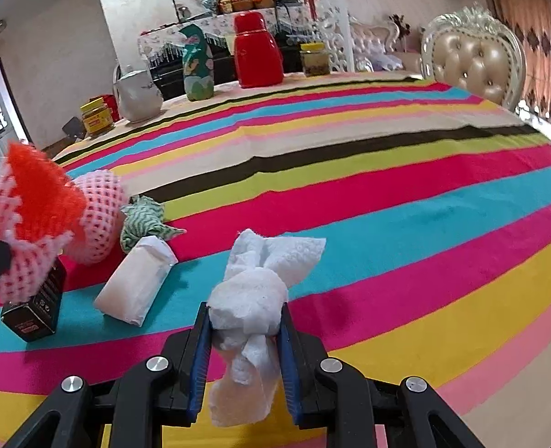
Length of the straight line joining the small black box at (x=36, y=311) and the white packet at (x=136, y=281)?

Approx. 3.6 in.

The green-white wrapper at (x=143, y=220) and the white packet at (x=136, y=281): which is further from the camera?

The green-white wrapper.

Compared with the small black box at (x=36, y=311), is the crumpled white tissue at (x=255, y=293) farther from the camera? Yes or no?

No.

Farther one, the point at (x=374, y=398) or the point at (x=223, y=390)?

The point at (x=223, y=390).

